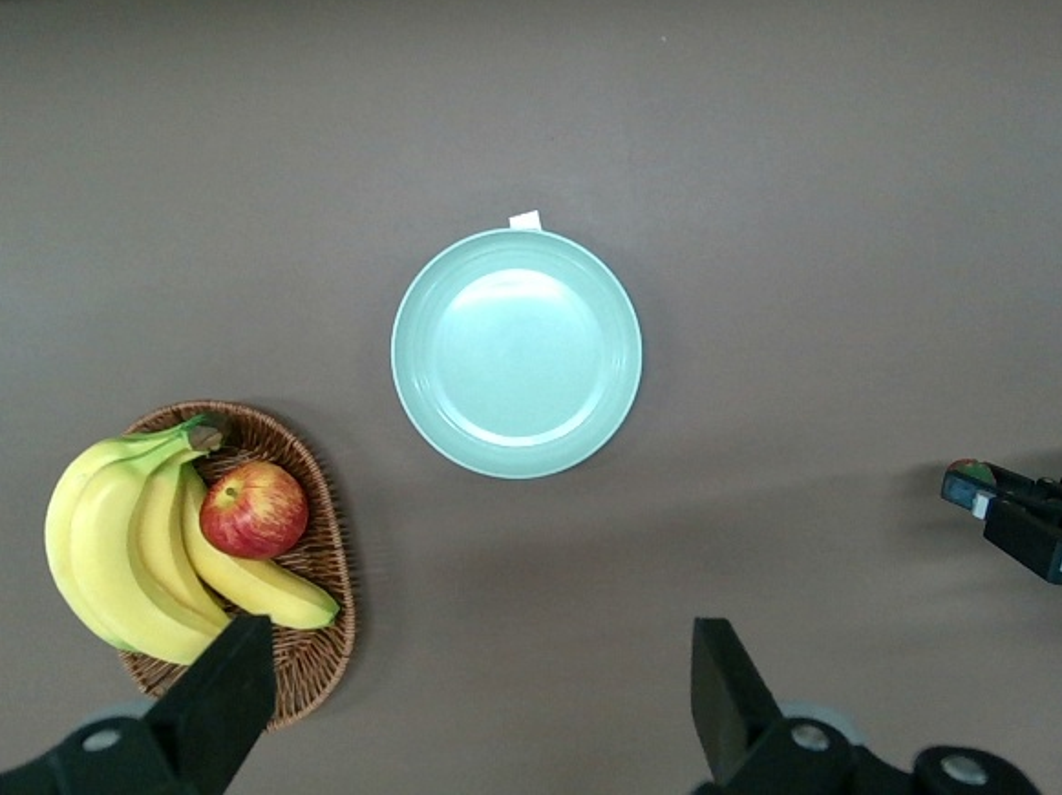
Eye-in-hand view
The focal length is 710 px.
**Question:** A hand reaching in from which edge of the photo is less likely to knock the apple, right or left?
**Answer:** right

**Question:** Would the claim that the pale mint-green plate @ (x=514, y=342) is smaller than the apple be incorrect for the real objects?
**Answer:** yes

**Question:** If you covered the left half of this photo with your hand, would most of the apple still be visible?
**Answer:** no

**Question:** Would turning the camera to the right make the brown wicker basket @ (x=311, y=658) drift toward the edge of the frame?
**Answer:** yes

**Question:** If the apple and the pale mint-green plate @ (x=514, y=342) were moved into a crowded drawer, which would need the larger clear patch, the pale mint-green plate @ (x=514, y=342) or the apple?
**Answer:** the pale mint-green plate

**Question:** If I add a logo on one half, which half makes it overlap the part of the brown wicker basket @ (x=311, y=658), right or left?
**Answer:** left

